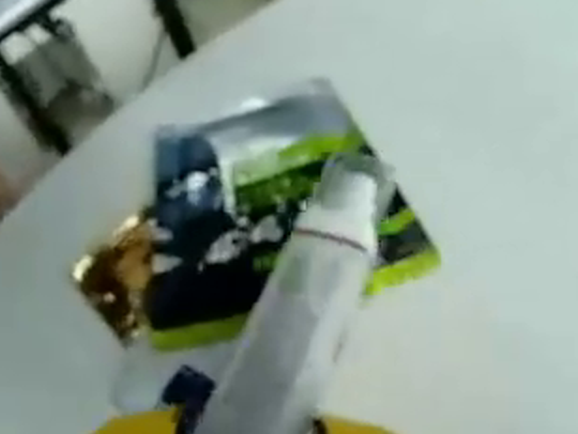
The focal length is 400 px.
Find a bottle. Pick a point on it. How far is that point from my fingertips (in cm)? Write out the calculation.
Where the fingertips would meet: pixel (288, 393), depth ≈ 12.8 cm
Bottle: pixel (261, 410), depth ≈ 10.3 cm
Forward = object depth - fingertip depth = 10.3 - 12.8 = -2.5 cm
Right of the fingertips ≈ -0.9 cm
Down from the fingertips ≈ -0.6 cm
Straight-line distance = √(forward² + right² + down²) = √((-2.5)² + (-0.9)² + (-0.6)²) = 2.7 cm
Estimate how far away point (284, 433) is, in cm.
10.0
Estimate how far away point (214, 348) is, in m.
0.149
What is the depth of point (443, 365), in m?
0.121
